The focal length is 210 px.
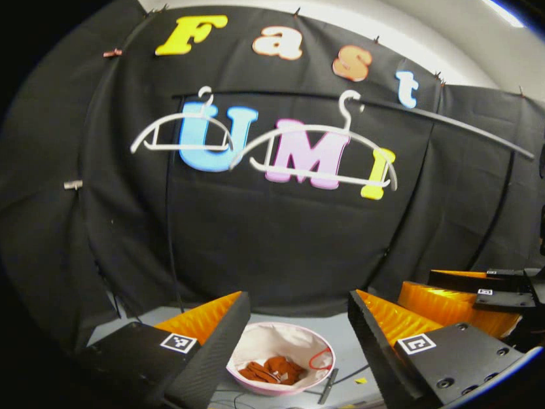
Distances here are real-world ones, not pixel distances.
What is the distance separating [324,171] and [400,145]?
16.02 inches

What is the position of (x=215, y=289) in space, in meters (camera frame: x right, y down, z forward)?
(-0.335, 0.542, 1.068)

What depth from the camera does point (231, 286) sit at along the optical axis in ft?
3.50

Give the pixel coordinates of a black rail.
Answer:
(461, 125)

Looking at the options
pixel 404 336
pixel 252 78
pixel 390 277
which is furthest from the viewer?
pixel 390 277

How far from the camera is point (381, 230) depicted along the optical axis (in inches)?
38.73

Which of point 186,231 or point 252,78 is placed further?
point 186,231

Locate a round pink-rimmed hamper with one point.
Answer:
[248, 343]

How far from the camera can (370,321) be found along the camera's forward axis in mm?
93

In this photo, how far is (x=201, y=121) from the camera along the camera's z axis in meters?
0.77

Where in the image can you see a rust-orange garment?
[273, 372]

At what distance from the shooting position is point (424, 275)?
77.2 centimetres

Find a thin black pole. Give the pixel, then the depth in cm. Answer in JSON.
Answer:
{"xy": [169, 223], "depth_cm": 65.8}

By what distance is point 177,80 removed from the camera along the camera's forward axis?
694mm

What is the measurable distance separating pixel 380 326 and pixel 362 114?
0.99 meters

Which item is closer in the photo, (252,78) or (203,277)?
(252,78)

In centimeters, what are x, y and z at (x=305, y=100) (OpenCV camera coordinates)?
(13.0, -51.6, 80.2)

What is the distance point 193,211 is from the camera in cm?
90.0

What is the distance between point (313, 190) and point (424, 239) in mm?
620

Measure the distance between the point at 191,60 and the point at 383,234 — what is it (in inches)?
53.97

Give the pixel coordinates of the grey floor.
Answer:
(343,340)

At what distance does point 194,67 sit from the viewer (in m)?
0.69
